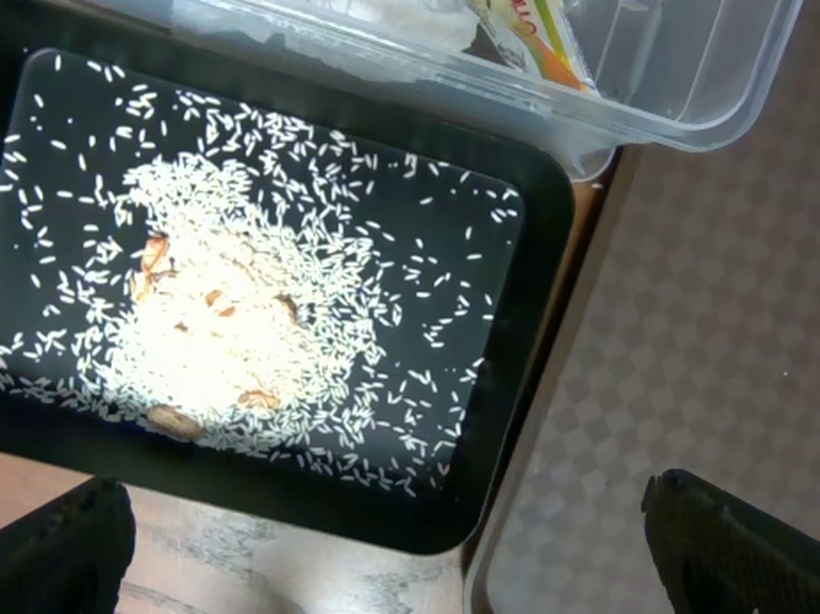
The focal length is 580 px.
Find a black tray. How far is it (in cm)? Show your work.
Position in the image: (0, 25)
Opposite edges: (168, 490), (272, 73)
Size in the image = √((272 − 168)² + (490 − 73)²) = 430 px
Actual size ≈ 19.5 cm
Distance from the camera = focal length × actual size ÷ size in the image = 580 × 19.5 ÷ 430 = 26.3 cm
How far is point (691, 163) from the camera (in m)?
0.286
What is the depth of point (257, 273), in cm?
28.2
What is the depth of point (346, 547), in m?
0.303
